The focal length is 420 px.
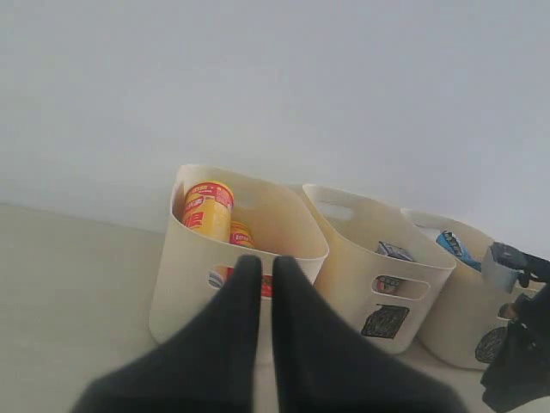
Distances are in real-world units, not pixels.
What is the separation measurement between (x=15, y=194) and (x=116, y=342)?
33.4 centimetres

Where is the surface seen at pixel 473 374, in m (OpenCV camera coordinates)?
(0.276, 0.257, 0.588)

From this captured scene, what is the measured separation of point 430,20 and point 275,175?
12.93 inches

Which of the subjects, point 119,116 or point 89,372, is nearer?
point 89,372

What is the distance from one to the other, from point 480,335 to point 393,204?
254mm

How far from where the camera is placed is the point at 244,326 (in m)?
0.077

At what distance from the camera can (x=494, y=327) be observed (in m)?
0.569

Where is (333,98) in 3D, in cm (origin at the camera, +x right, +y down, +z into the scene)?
(9.3, -13.8, 65.8)

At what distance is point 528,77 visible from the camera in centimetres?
69.5

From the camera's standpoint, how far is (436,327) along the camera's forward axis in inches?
23.64

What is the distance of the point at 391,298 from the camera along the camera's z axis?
0.525 metres

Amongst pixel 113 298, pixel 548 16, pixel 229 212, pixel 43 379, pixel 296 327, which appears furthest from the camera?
pixel 548 16

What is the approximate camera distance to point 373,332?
0.543 metres

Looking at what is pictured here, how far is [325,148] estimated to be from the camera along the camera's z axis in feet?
2.263

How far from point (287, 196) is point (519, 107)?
425mm

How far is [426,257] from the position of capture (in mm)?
611

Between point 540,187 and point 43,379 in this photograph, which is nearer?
point 43,379
